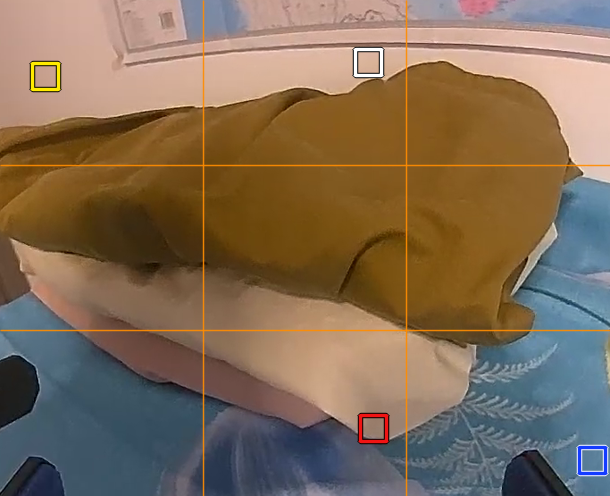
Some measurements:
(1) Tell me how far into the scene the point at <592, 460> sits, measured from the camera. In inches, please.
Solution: 8.4 inches, roughly.
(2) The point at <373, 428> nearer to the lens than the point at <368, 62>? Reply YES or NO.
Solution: YES
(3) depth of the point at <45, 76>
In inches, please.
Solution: The camera is 32.4 inches from the point at <45, 76>.
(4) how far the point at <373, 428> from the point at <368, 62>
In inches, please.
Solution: I'd say 12.2 inches.
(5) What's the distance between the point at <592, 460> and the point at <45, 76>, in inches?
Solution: That's roughly 36.4 inches.
